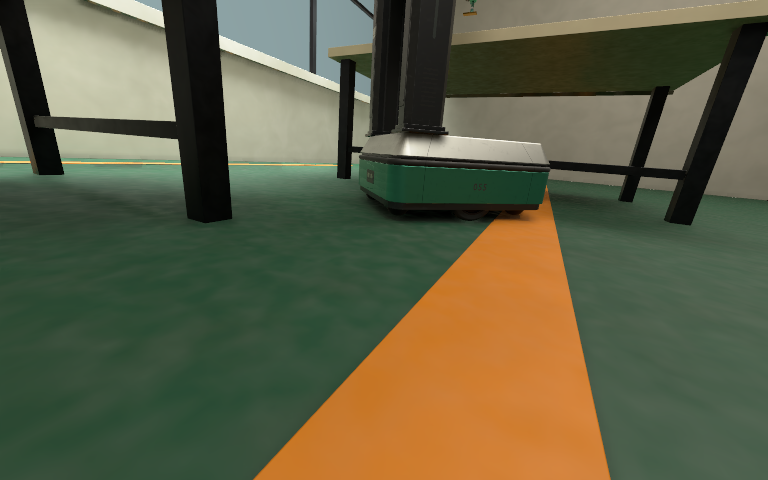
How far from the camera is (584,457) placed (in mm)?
184

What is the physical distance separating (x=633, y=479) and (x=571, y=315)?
204mm

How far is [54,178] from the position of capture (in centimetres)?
108.1

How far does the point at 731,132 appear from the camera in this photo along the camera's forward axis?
12.488 feet

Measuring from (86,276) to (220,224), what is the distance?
297mm

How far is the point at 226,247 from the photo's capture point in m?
0.523

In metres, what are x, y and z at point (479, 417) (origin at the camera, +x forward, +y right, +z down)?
(0.207, 0.069, 0.128)

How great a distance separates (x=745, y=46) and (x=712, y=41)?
0.185 metres

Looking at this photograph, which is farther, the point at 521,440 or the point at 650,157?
the point at 650,157

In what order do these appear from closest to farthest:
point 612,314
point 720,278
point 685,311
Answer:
1. point 612,314
2. point 685,311
3. point 720,278

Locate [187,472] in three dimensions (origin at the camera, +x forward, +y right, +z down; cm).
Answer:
(16.6, -11.4, 13.5)

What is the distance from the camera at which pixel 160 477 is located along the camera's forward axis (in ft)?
0.533

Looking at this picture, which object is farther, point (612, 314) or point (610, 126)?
point (610, 126)

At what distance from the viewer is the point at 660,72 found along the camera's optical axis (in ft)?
5.135

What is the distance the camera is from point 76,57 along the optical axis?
1.798m

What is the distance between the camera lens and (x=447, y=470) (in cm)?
17.0

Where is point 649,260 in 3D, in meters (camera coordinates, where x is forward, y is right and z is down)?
(0.658, 0.609, 0.047)

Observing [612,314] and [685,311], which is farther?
[685,311]

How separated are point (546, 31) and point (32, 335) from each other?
5.684 feet

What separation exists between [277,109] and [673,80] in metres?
3.278

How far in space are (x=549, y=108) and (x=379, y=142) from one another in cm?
493.7

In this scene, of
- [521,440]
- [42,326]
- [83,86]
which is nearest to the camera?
[521,440]

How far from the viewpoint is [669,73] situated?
1.569 m
